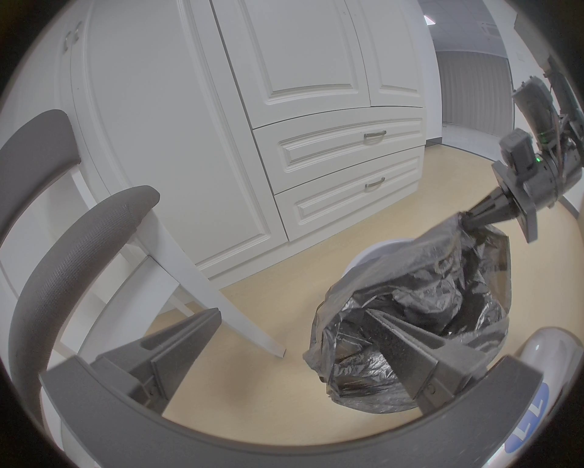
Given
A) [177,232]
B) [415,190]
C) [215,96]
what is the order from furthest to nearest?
[415,190] → [177,232] → [215,96]

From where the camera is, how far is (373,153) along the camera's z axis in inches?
19.10

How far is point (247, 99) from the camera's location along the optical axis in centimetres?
28.6

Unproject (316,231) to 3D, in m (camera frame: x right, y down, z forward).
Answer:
(0.092, -0.013, 0.582)

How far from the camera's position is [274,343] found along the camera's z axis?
0.980 ft

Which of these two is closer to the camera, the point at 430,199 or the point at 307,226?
the point at 307,226

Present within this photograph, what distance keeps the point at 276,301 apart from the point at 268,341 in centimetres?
19.8

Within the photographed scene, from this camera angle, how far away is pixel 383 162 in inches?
20.63

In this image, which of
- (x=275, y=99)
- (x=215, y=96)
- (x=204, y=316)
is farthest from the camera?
(x=275, y=99)

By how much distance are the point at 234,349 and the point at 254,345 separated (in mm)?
64

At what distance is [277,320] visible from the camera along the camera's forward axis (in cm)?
42.3

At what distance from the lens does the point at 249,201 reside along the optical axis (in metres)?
0.423

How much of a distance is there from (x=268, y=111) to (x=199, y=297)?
0.401 m

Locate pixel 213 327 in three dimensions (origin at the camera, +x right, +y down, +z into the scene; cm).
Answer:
(-4.6, 5.4, 7.8)

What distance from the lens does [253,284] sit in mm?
544

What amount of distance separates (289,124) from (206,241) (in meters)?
0.394

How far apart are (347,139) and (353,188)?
17.5 cm

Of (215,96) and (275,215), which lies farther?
(275,215)

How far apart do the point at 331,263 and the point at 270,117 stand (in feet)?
1.562

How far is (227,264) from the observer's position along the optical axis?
0.495 m

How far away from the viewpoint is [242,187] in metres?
0.393

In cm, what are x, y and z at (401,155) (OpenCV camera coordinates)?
(46.7, -33.3, 54.1)

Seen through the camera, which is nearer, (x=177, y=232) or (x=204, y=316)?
(x=204, y=316)
